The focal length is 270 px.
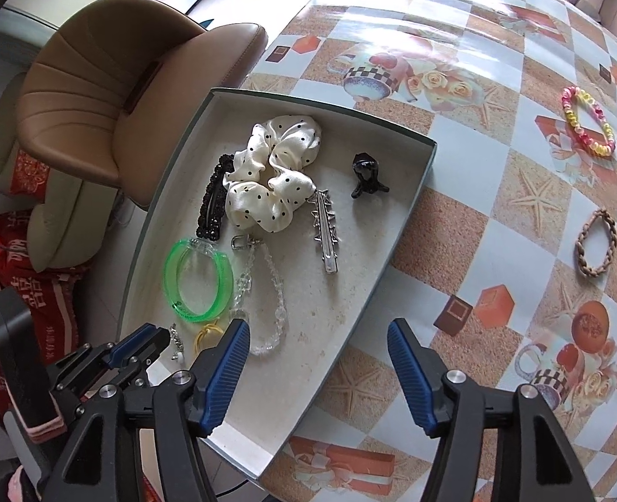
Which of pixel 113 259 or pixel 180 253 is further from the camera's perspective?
pixel 113 259

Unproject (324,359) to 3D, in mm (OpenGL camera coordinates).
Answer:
(11, -81, -189)

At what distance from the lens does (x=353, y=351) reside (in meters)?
0.185

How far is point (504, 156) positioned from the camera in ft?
0.515

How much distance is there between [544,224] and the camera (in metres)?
0.142

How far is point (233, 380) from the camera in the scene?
0.092 meters

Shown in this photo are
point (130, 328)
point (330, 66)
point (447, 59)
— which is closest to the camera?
point (447, 59)

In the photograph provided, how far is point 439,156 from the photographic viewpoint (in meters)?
0.176

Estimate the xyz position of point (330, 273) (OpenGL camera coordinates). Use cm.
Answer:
(1.6, -1.6, -19.2)

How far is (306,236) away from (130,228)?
4.283 feet

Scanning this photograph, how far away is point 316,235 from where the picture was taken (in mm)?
198

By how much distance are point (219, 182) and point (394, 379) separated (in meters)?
0.215

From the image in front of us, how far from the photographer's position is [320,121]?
0.635ft

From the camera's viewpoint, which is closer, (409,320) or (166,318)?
(409,320)

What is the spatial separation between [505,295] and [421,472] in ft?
0.528

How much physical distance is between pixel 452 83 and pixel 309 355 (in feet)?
0.836

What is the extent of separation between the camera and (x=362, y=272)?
186 mm

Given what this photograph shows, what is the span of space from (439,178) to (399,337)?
0.426ft

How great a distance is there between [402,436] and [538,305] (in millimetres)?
144

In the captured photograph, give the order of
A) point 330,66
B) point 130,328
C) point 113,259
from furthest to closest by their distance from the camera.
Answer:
point 113,259 → point 130,328 → point 330,66

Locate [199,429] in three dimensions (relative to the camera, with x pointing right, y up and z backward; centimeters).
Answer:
(-3.2, -5.2, -6.2)

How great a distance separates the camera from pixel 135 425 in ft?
0.205
